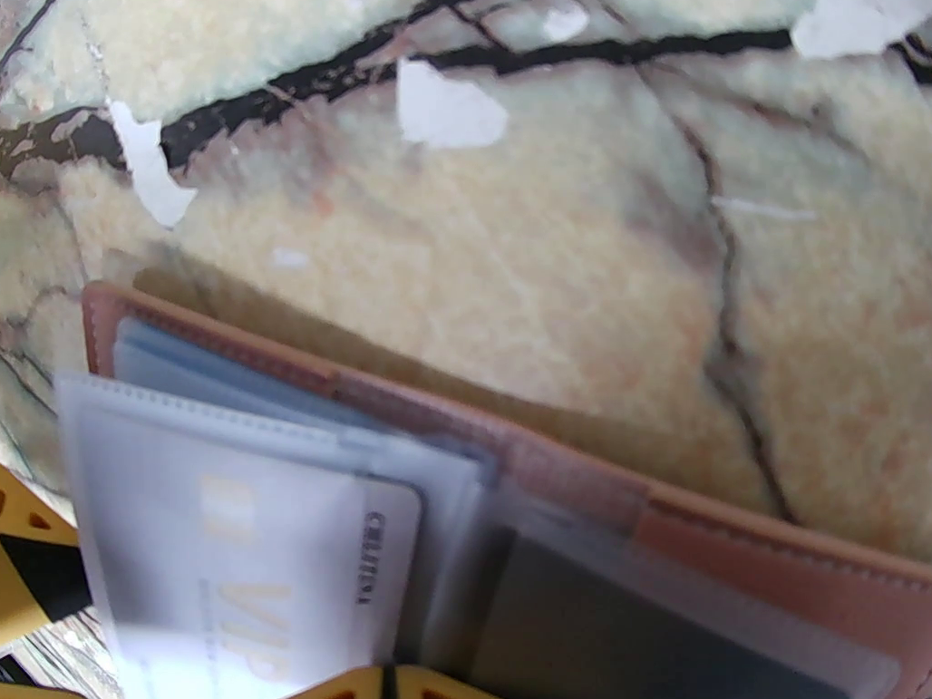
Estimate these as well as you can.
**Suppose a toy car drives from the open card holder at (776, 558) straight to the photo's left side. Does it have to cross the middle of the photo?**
Yes

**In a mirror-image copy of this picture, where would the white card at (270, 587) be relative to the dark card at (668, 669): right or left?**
Right

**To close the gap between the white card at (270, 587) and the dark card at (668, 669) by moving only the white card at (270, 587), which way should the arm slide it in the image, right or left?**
Right

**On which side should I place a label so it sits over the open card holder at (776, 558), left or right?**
Right

